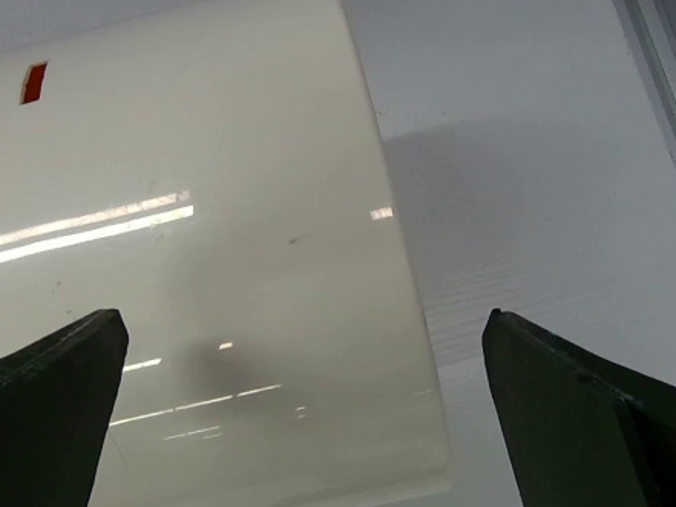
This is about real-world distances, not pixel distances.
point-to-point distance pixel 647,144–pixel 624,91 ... 4.0cm
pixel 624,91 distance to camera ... 41.4cm
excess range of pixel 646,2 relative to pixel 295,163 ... 27.0cm
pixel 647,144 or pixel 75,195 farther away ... pixel 647,144
